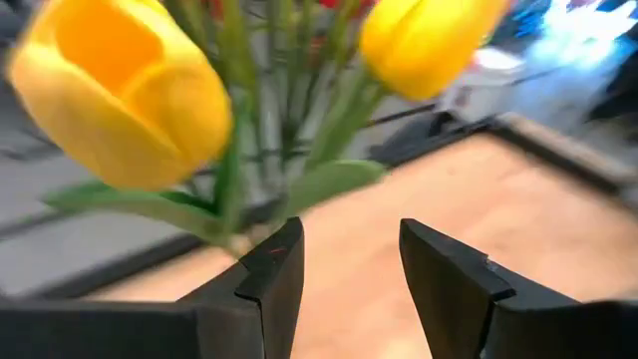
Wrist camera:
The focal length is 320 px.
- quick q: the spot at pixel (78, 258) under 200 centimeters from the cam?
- yes
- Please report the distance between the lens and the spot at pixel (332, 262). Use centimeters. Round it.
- Estimated at 40 centimeters.
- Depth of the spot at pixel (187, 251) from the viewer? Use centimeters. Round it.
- Close to 38 centimeters.
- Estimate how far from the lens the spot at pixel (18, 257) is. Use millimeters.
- Maybe 1311 millimeters.
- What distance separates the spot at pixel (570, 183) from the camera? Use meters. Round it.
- It's about 0.61 meters away.
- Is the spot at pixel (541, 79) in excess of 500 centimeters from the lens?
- no
